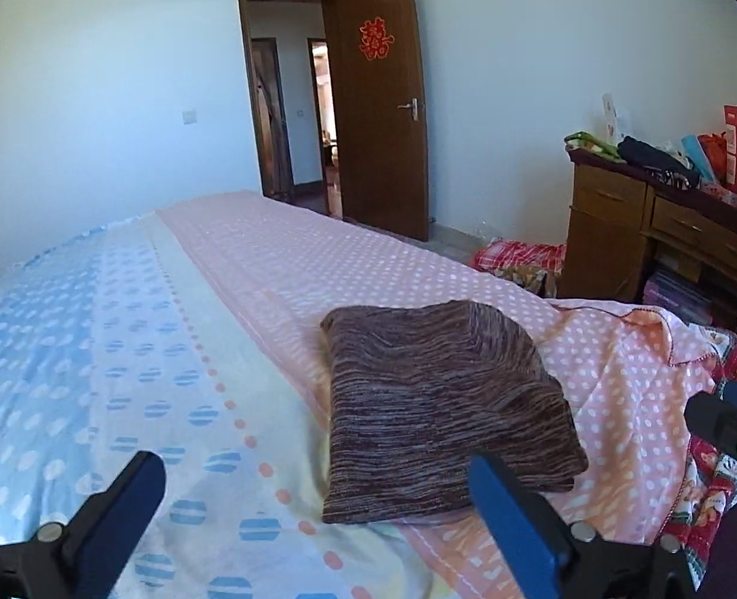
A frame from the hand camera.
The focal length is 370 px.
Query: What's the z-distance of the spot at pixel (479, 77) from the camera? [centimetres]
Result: 177.7 centimetres.
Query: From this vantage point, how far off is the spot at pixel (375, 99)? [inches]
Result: 91.9 inches.
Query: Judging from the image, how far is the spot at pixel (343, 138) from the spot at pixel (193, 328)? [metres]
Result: 2.674 metres.
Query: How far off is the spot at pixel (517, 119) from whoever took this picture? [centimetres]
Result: 171.3 centimetres.
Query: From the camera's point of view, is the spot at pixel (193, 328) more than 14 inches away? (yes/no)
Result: Yes.
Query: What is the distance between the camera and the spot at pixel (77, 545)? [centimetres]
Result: 4.4 centimetres.
